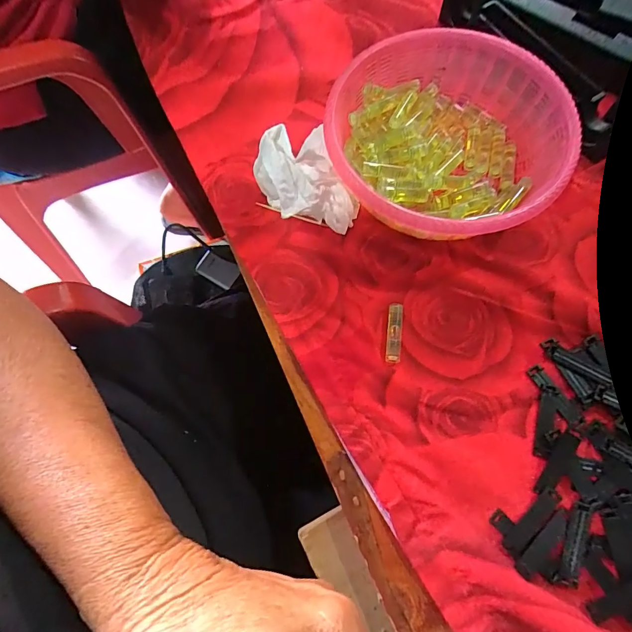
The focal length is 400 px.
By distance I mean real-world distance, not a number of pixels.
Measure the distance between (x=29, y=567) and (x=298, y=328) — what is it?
183mm

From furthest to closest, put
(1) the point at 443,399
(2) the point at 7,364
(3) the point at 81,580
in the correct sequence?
1. (1) the point at 443,399
2. (2) the point at 7,364
3. (3) the point at 81,580

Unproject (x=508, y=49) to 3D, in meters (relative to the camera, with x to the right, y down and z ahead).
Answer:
(0.144, -0.200, 0.298)

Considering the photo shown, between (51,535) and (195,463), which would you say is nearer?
(51,535)

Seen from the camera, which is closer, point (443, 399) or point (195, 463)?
point (443, 399)

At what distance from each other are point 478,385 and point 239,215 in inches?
8.32

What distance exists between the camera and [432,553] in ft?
0.763

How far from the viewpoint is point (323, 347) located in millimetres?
273

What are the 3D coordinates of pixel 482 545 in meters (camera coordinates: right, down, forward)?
(0.097, 0.134, 0.231)

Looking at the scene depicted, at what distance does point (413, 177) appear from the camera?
11.42 inches

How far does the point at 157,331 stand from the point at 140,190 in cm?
63.8

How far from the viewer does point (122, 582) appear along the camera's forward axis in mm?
147

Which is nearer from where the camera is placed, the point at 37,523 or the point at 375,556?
the point at 37,523

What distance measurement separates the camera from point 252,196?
306mm

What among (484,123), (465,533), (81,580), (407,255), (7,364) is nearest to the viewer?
(81,580)

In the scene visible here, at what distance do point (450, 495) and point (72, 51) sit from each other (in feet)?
1.690

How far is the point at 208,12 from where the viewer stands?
0.376 meters

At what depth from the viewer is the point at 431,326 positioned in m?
0.279

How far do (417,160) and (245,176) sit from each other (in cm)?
13.3

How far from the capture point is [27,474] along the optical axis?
6.46 inches

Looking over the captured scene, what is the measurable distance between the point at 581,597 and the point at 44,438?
0.293 m

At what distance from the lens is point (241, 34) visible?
0.360m

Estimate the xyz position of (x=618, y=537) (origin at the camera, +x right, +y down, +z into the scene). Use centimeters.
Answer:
(17.7, 12.9, 23.2)
